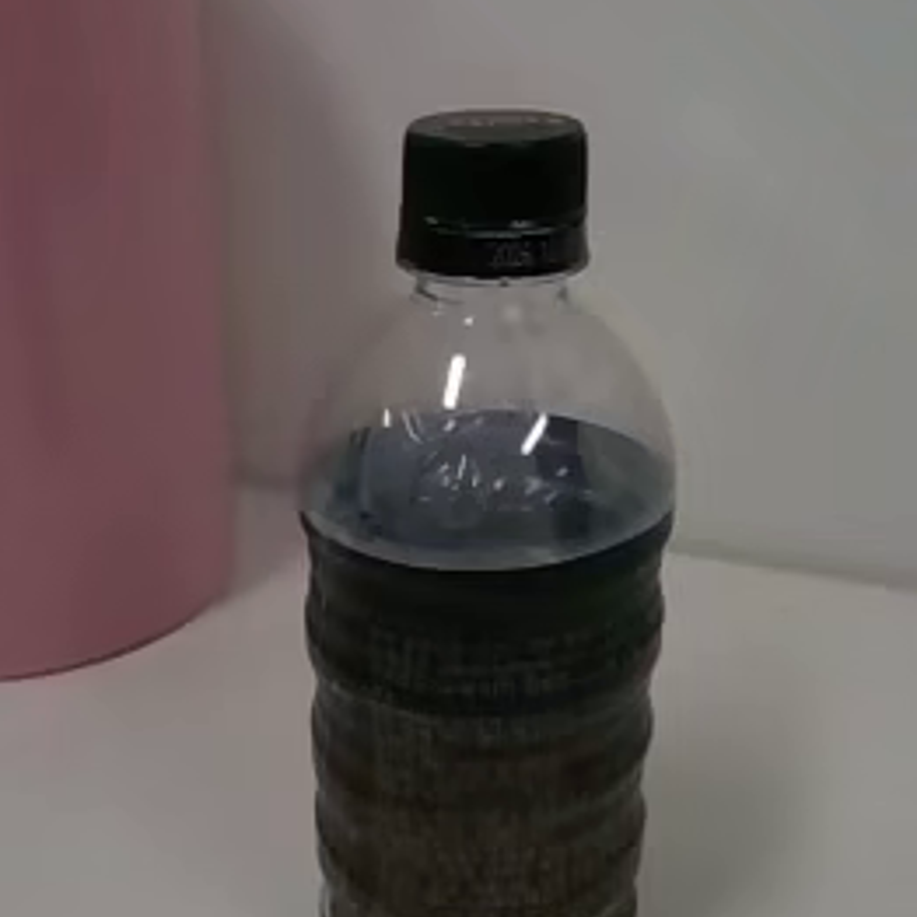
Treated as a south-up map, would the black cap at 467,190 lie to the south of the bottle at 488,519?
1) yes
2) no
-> 1
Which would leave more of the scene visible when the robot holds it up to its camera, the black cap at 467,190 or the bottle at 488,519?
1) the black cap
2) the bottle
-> 1
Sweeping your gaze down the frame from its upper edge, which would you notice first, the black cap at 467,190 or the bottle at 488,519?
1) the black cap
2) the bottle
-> 1
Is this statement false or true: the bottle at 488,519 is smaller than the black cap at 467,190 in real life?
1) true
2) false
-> 2
